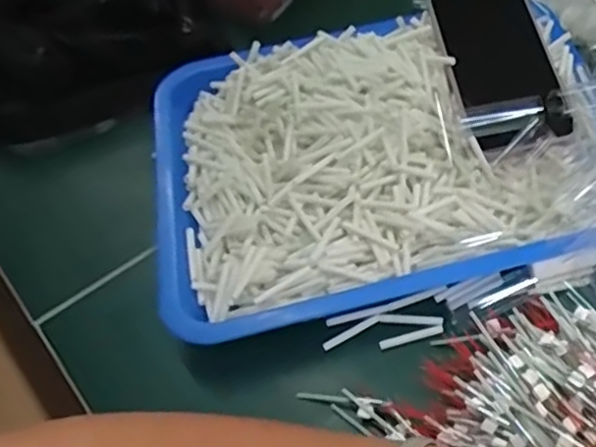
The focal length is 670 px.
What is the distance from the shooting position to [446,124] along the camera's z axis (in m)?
0.462

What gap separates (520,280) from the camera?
1.332ft

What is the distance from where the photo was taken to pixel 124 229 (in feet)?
1.774

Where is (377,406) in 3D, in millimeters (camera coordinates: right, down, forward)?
(47, 105, 384)

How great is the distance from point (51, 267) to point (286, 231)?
18.7cm

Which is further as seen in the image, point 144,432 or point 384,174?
point 384,174

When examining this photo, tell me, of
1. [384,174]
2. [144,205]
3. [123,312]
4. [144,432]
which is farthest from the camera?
[144,205]

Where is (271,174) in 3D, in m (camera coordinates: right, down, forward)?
(-0.015, -0.034, 0.478)

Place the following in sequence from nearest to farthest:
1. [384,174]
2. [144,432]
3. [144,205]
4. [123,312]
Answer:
[144,432] < [384,174] < [123,312] < [144,205]

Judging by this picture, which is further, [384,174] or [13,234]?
[13,234]

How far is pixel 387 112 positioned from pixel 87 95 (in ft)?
0.809

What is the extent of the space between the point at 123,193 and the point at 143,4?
5.88 inches

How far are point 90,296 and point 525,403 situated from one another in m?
0.294

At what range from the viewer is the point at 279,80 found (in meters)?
0.505

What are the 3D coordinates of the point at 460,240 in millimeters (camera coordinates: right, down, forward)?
(108, 11, 429)

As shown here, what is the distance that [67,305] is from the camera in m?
0.480

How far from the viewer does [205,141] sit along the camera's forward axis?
514mm

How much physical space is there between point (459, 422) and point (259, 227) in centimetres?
18.7

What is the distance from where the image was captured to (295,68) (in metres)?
0.505

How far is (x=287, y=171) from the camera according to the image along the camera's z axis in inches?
18.72

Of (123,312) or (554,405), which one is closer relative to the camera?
(554,405)

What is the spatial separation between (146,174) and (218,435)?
29.1cm

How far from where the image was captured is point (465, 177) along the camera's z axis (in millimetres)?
445
